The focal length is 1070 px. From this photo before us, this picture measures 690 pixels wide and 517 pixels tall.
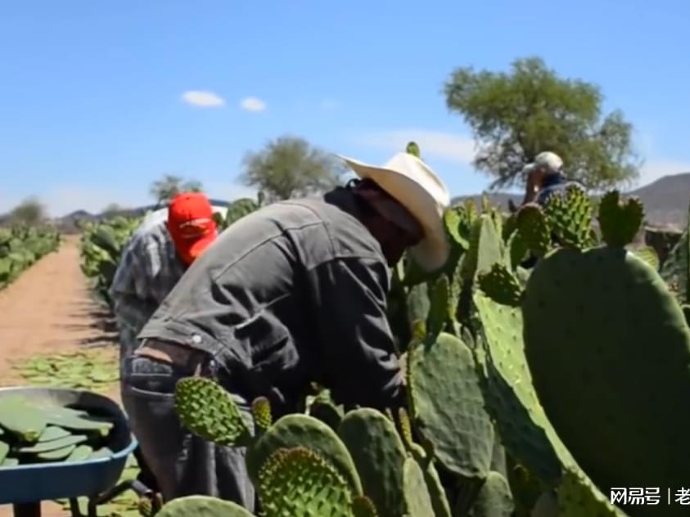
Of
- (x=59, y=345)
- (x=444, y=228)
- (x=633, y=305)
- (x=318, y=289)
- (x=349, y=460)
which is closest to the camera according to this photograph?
(x=633, y=305)

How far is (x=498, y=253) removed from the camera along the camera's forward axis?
3.05 meters

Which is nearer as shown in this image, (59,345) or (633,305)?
(633,305)

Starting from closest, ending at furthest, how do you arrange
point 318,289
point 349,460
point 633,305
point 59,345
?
point 633,305, point 349,460, point 318,289, point 59,345

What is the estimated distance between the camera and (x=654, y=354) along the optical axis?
1492 millimetres

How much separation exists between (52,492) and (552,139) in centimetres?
3678

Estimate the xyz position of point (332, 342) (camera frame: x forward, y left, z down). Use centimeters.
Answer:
(262, 3, 21)

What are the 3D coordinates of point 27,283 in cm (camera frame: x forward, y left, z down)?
(2333, 695, 55)

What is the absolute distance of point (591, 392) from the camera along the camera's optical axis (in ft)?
5.08

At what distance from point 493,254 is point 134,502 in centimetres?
301

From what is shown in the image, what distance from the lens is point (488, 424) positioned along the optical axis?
2.24 metres

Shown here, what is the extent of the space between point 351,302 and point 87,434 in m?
1.33

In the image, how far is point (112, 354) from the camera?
11.5m

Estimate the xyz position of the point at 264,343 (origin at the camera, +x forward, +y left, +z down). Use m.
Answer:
(2.67, 0.20, 0.21)

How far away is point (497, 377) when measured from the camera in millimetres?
1584

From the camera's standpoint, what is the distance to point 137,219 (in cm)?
1831

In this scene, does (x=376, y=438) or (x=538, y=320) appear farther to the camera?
(x=376, y=438)

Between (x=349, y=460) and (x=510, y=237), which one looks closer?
(x=349, y=460)

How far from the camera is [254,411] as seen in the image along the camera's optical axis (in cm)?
203

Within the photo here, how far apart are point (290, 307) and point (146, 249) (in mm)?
1665

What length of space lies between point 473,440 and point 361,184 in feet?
2.99

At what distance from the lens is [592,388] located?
1.55m

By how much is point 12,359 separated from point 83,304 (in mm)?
8038
